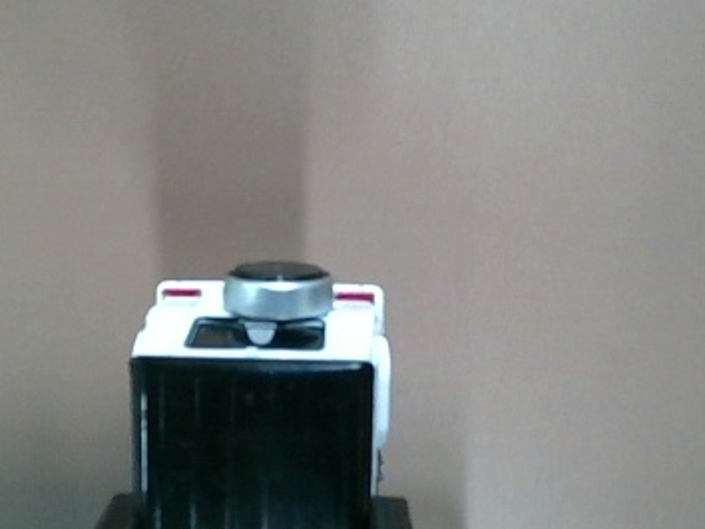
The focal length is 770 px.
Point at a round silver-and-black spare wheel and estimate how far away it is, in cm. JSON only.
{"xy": [279, 289], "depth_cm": 16.2}
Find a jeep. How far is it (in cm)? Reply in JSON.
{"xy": [259, 526], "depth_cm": 15.2}
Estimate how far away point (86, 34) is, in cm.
28.6
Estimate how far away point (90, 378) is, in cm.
30.4
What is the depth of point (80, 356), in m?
0.303
